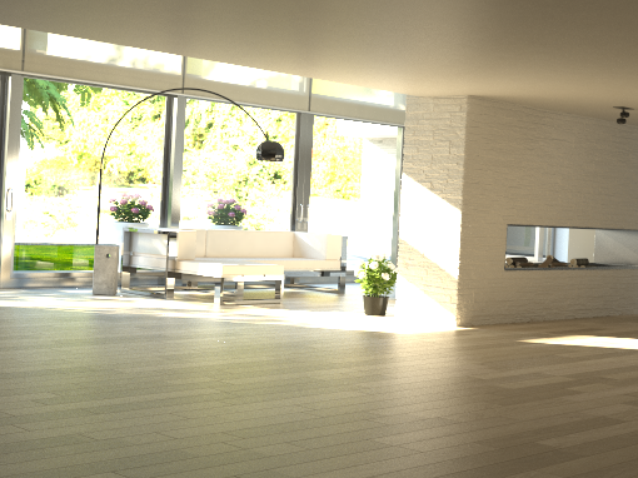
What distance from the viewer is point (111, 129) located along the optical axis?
11768 mm

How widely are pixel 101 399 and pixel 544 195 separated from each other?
5780 millimetres

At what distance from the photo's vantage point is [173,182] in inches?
479

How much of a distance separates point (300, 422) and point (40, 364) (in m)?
2.01

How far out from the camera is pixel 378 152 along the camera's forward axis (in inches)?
569

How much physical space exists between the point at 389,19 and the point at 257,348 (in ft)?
8.47

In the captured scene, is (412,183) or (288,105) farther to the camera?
(288,105)

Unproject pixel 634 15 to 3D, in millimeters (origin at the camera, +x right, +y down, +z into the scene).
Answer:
(1521, -1077, 5208)

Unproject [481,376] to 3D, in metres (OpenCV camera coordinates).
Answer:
(0.96, 0.81, 6.54)

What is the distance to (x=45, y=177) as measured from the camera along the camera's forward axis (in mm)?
11276

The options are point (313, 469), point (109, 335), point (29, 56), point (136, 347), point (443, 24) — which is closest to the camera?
point (313, 469)

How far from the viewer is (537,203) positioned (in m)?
10.0

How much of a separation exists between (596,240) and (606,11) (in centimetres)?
710

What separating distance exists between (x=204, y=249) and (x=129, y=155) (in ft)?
4.28

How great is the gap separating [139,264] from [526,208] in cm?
389

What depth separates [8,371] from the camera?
6.07 metres

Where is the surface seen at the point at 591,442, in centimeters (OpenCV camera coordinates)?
(117, 88, 472)

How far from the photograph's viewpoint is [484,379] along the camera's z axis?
6397 mm

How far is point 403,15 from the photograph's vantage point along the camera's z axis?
5.64m

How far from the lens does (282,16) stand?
593cm

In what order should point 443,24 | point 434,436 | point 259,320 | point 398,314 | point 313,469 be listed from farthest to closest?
point 398,314
point 259,320
point 443,24
point 434,436
point 313,469

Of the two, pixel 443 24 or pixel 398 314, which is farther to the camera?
pixel 398 314

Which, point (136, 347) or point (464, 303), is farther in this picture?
point (464, 303)
